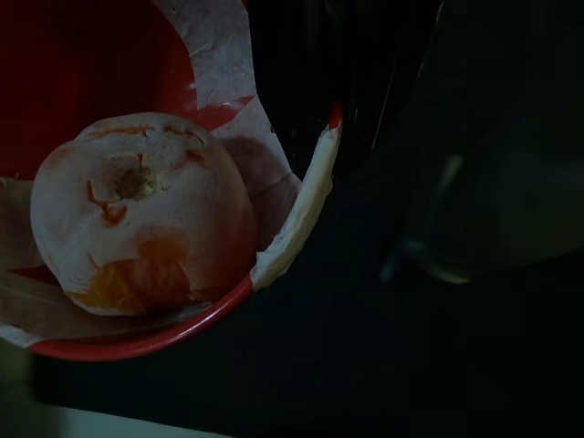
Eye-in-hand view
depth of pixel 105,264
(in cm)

About 9.2cm.

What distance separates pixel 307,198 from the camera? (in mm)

It's roughly 71mm from the lens.

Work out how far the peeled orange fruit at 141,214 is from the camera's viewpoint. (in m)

Depth: 0.088m.

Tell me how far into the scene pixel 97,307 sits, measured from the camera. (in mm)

94mm or so.

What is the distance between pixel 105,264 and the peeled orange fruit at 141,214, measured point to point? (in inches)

Just about 0.6in.

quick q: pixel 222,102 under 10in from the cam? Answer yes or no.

Yes

